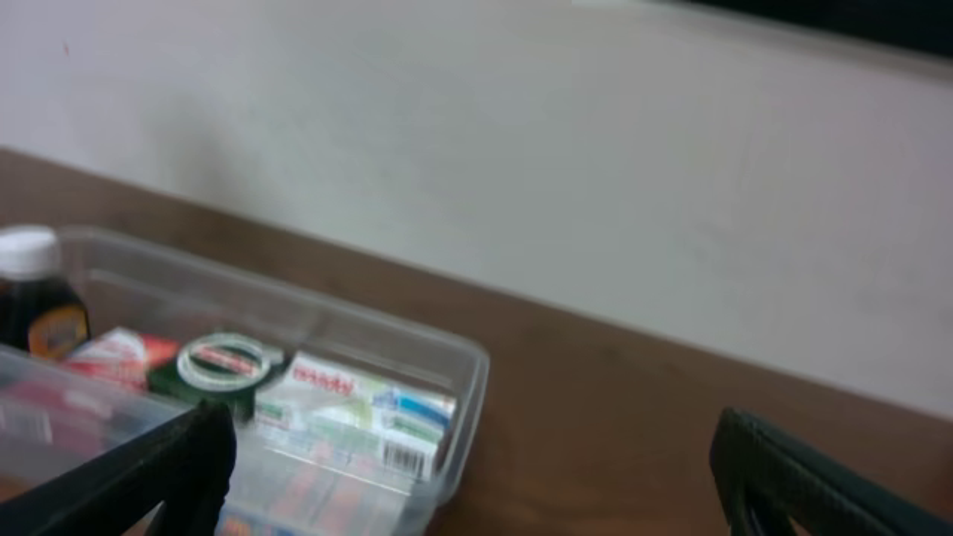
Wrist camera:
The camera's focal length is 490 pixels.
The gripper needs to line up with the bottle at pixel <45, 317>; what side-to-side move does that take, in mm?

270 mm left

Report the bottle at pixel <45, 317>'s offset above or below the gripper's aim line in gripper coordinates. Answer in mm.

84 mm down

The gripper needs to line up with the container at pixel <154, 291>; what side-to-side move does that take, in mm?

236 mm left

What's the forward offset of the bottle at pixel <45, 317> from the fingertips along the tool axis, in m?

0.186 m

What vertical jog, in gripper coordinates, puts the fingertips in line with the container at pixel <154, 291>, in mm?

93 mm down

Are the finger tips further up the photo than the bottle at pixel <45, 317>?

no

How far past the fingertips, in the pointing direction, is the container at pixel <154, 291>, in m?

0.240 m

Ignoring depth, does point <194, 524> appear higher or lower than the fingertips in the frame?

lower

